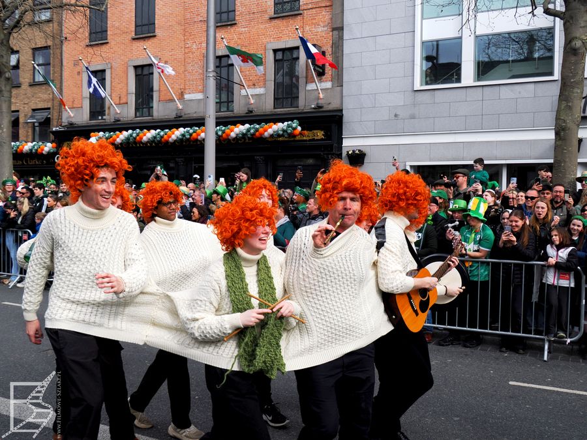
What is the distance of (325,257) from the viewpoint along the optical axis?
337cm

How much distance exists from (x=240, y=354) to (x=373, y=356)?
0.87 meters

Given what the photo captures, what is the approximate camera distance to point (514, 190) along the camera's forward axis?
9.43 meters

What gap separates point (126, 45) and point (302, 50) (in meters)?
7.45

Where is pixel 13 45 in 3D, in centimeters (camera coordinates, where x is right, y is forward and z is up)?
(-1196, 2469, 743)

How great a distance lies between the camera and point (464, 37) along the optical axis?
50.4 ft

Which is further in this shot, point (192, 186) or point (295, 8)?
point (295, 8)

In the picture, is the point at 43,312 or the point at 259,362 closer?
the point at 259,362

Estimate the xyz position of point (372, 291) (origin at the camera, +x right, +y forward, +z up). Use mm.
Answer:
(508, 3709, -456)

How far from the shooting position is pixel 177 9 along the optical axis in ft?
66.4

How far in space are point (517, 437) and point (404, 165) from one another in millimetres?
12387

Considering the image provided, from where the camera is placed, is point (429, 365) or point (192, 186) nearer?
point (429, 365)

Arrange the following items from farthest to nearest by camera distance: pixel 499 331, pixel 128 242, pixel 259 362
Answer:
pixel 499 331 → pixel 128 242 → pixel 259 362

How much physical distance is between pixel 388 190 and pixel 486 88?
12203 mm

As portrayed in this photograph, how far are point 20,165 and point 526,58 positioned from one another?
66.6ft

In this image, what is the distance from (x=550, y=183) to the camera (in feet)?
33.3

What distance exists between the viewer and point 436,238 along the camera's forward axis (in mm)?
7625

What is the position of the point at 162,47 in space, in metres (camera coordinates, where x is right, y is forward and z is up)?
(-4.67, 20.56, 6.12)

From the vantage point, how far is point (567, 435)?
4.37 metres

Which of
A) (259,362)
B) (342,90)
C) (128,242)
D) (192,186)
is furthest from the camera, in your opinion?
(342,90)

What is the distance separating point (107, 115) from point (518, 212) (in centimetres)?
1829

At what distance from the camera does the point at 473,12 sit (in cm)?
1269

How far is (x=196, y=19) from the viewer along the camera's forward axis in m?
19.8
